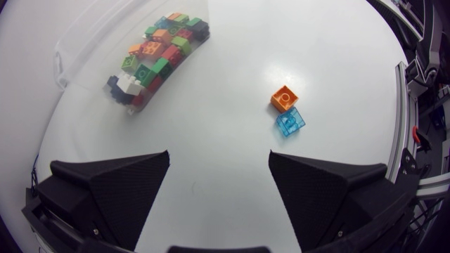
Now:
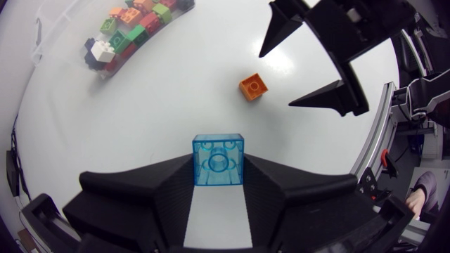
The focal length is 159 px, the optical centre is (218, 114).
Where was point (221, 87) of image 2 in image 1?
[254, 105]
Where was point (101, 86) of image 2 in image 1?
[129, 121]
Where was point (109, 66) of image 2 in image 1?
[136, 100]
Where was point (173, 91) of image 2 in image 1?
[207, 117]
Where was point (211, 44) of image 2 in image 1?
[234, 68]
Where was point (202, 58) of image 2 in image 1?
[229, 82]
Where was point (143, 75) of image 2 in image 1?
[173, 106]
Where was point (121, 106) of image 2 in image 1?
[153, 139]
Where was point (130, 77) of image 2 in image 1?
[159, 110]
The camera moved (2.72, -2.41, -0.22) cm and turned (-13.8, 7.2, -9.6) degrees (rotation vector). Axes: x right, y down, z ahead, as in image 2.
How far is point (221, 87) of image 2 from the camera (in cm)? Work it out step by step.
Same point in image 1: (254, 105)
Lens distortion: small
Without the rotation = (254, 105) rotated by (13.8, -7.2, 9.6) degrees = (239, 71)
Shift in x = 239 - 221 = 18 px
Pixels from centre = 239 - 218 = 21 px
Depth = (focal length * move right - pixels from centre * move ahead) / shift = (159 * 2.72 - 21 * (-0.22)) / 18 = (432.48 - (-4.62)) / 18 = 437.1 / 18 = 24.3 cm
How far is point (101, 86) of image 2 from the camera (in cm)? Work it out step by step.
Same point in image 1: (129, 121)
Lens distortion: too large to triangulate
Depth ≈ 24.5 cm
